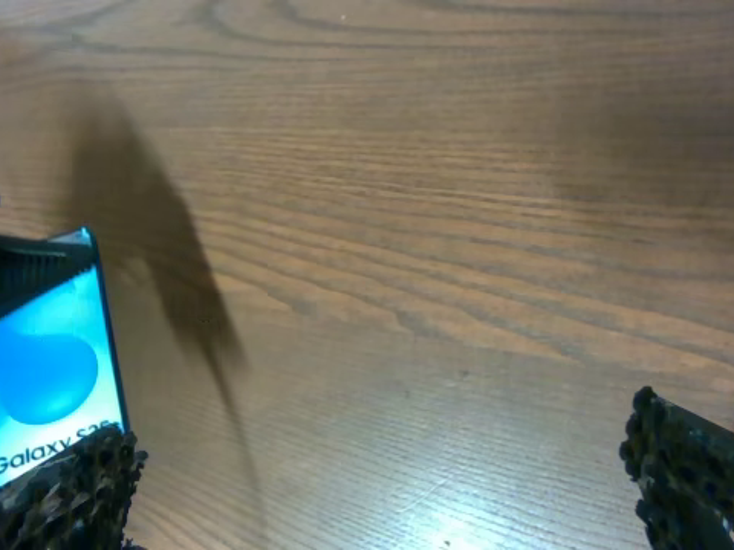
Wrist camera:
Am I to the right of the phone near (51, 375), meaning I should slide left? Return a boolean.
True
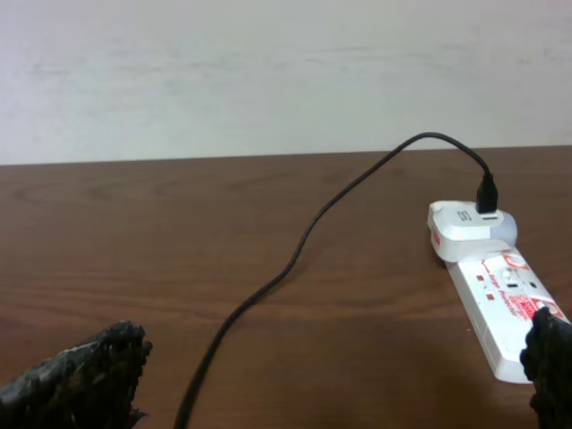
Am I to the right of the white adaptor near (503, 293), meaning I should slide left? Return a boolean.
False
